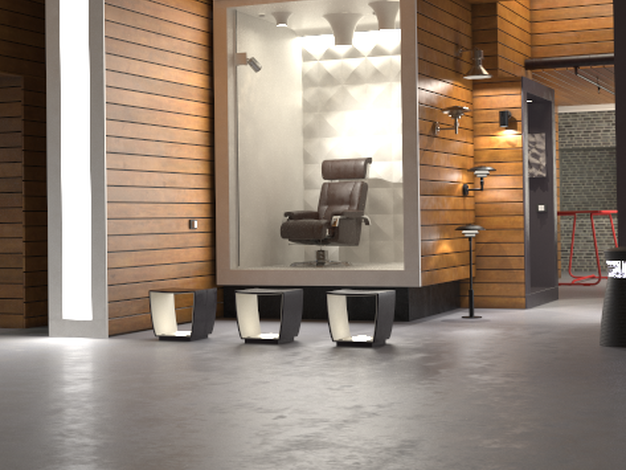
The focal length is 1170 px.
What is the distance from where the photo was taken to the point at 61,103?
961 centimetres

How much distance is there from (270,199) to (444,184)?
1.88 m

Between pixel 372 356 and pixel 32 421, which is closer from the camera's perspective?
pixel 32 421

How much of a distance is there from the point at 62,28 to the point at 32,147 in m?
1.35

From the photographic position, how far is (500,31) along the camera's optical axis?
11.7m

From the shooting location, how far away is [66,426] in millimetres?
5406

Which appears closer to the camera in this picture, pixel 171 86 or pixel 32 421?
pixel 32 421

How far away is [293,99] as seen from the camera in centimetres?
1225

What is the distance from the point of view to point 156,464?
4554 mm

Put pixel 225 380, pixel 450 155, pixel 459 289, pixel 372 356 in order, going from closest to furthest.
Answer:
1. pixel 225 380
2. pixel 372 356
3. pixel 450 155
4. pixel 459 289

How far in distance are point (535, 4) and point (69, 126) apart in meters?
5.79

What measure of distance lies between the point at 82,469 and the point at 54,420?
1.16 metres

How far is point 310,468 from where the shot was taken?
4427 mm

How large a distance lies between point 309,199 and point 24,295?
132 inches

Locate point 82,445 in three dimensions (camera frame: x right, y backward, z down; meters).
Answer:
(-0.96, -4.96, 0.88)

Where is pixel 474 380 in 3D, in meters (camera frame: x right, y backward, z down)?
(0.92, -6.66, 0.82)

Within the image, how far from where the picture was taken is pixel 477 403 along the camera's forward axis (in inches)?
231

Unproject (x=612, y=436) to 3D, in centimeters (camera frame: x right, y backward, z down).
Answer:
(126, -493, 84)

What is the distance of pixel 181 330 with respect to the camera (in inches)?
394

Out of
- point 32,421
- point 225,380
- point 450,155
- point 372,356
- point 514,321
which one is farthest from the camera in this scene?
point 450,155

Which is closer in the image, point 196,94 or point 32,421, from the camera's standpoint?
point 32,421

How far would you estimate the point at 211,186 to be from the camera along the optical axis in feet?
36.2

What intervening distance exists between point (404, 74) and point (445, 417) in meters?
5.27
